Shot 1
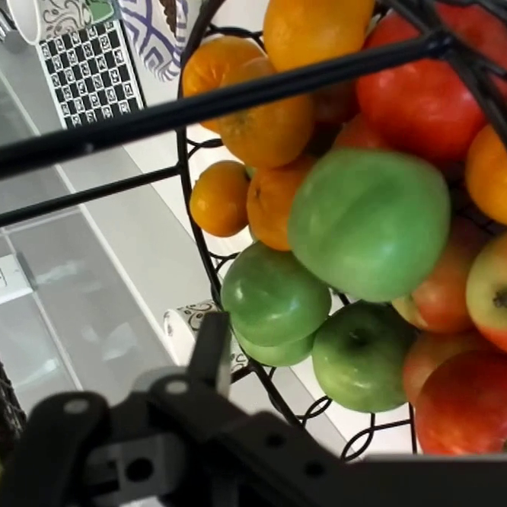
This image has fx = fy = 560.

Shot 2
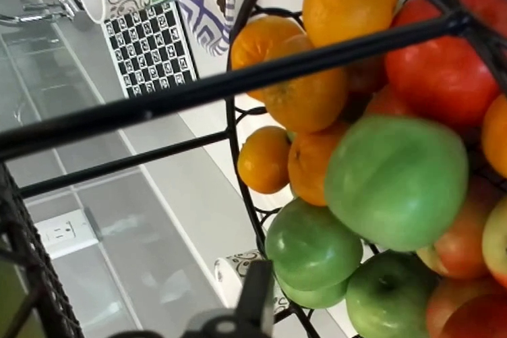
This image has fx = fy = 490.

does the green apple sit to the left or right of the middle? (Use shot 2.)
Right
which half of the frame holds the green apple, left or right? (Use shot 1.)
Right
